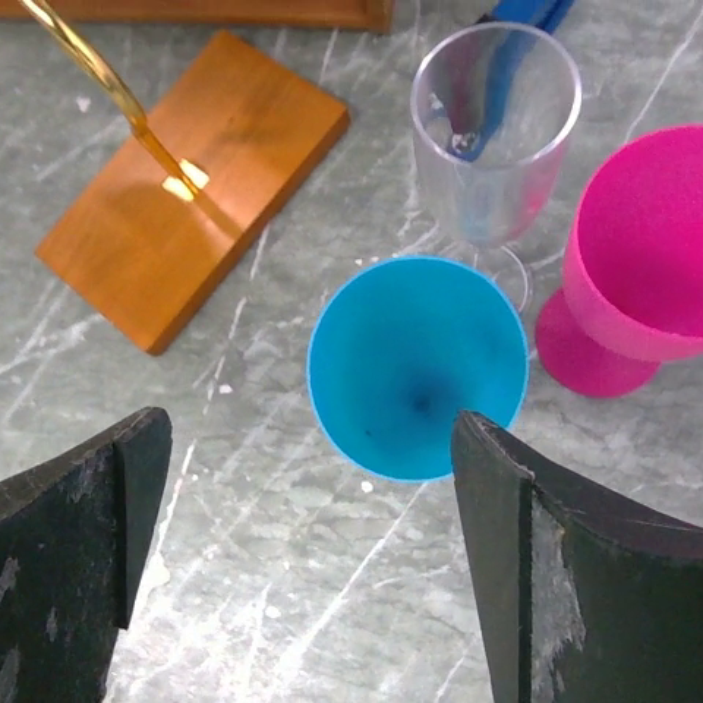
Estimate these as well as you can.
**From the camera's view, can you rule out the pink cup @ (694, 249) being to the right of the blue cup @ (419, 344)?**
no

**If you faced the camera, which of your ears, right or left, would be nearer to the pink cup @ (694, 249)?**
left

